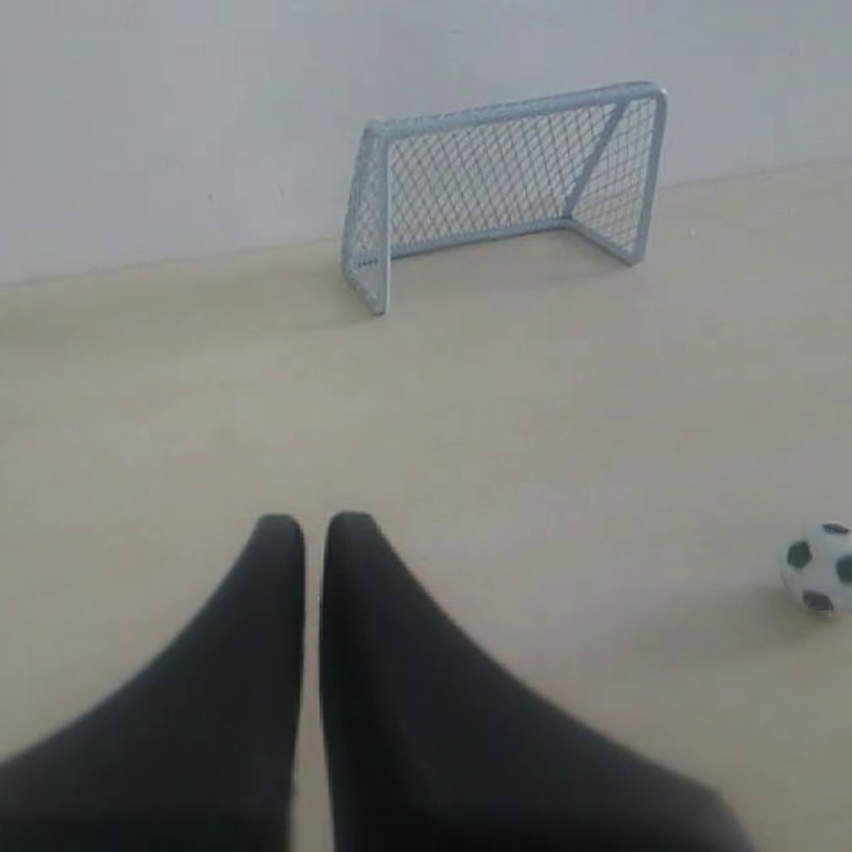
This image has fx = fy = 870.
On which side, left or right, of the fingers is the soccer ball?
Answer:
right
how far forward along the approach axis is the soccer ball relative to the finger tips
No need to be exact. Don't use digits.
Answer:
nineteen centimetres
